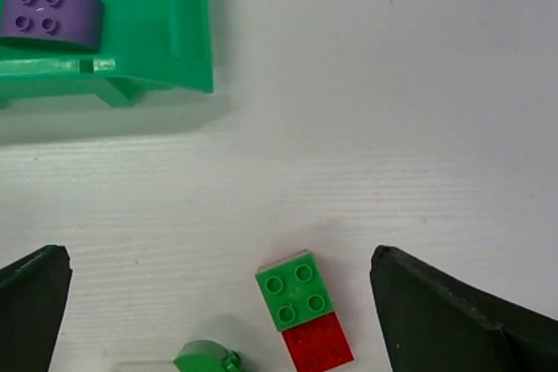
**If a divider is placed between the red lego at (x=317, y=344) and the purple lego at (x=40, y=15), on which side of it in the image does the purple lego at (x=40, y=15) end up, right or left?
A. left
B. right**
A

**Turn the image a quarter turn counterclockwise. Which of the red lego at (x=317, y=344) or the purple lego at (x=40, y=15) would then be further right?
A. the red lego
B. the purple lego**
A

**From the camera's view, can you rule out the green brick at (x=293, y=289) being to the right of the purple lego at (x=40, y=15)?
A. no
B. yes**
A

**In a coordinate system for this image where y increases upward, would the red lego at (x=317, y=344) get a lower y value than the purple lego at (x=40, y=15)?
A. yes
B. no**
A

